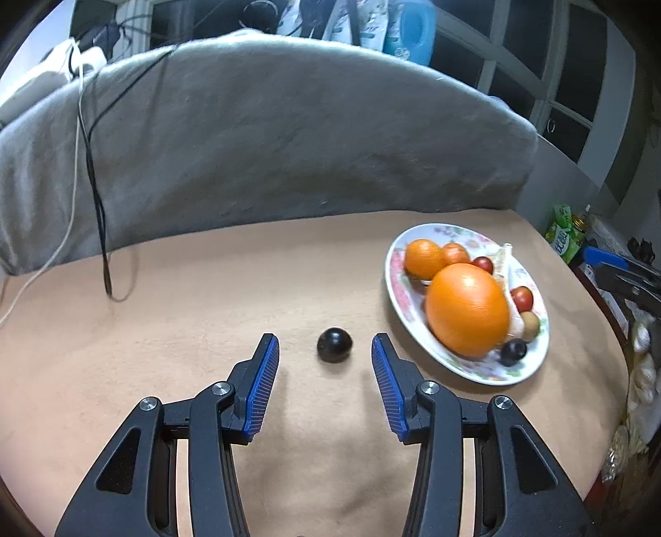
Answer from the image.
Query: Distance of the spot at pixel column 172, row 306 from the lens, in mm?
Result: ~176 millimetres
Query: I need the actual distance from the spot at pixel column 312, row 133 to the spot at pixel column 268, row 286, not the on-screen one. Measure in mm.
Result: ~142 millimetres
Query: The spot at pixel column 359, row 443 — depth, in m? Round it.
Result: ~0.13 metres
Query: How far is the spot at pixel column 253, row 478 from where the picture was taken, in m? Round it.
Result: ~0.11 metres
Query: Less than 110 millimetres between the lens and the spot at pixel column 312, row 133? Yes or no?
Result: No
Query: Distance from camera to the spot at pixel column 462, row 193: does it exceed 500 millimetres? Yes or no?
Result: No
